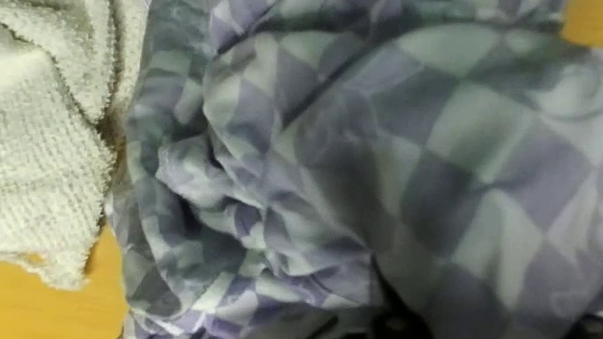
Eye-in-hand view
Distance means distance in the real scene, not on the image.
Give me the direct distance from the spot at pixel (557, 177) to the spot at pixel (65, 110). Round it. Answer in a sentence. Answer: Going straight from the spot at pixel (557, 177) to the spot at pixel (65, 110) covers 28 centimeters.
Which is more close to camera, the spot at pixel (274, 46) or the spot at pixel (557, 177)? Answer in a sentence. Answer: Between the spot at pixel (557, 177) and the spot at pixel (274, 46), the nearer to the camera turns out to be the spot at pixel (557, 177).
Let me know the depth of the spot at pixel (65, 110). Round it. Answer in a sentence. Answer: Measured from the camera, the spot at pixel (65, 110) is 34 centimeters away.
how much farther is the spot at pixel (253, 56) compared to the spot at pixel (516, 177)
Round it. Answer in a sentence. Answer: The extra depth of the spot at pixel (253, 56) over the spot at pixel (516, 177) is 4 centimeters.
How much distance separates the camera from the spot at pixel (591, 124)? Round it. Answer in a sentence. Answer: The camera is separated from the spot at pixel (591, 124) by 12 centimeters.
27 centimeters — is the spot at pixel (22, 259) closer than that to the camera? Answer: no
